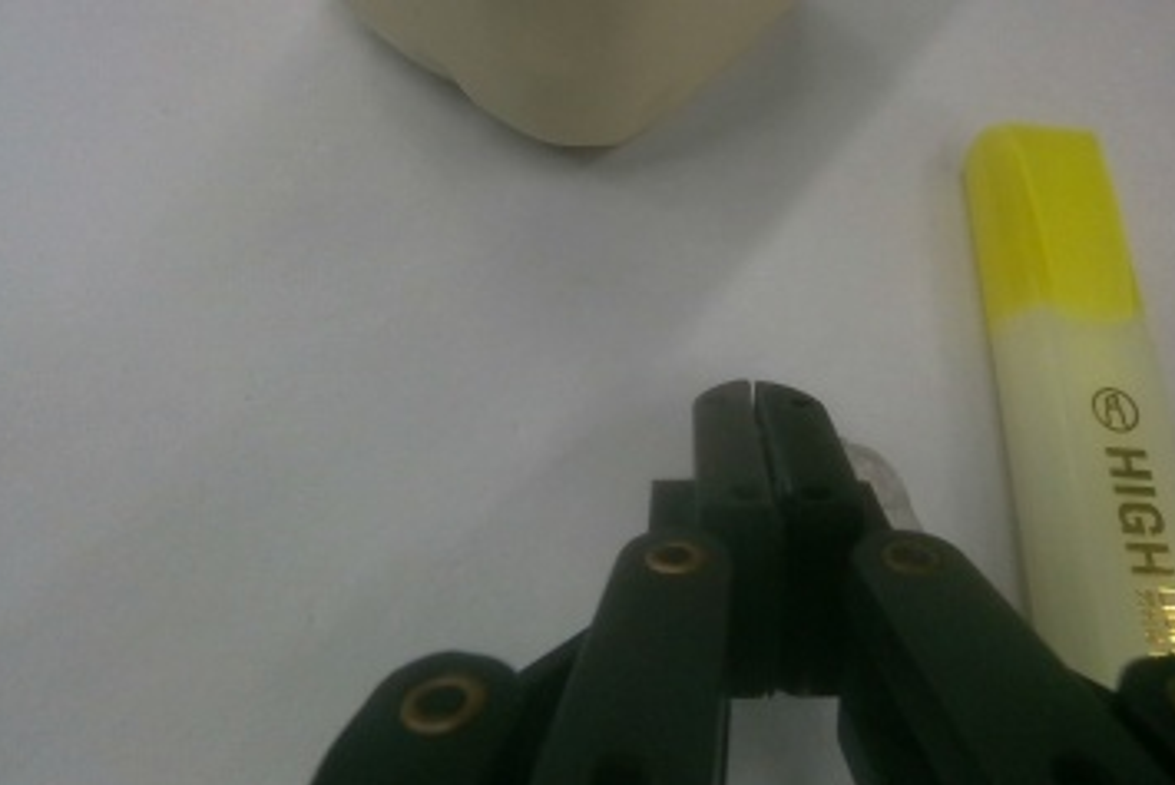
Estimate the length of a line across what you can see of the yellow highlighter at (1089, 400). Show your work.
True size ≈ 2.4 cm
Edge pixels: (1003, 423), (1160, 382)
Size in pixels = √((1160 - 1003)² + (423 - 382)²) = 162 px
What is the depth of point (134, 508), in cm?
10.2
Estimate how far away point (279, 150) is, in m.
0.128
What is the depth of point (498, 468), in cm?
11.0
